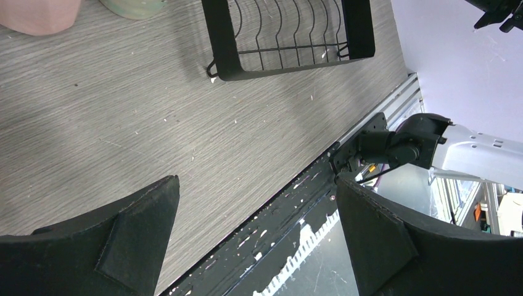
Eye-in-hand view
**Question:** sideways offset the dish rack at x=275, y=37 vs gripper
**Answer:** Right by 2.4 cm

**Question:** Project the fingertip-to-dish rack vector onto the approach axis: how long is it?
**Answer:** 30.6 cm

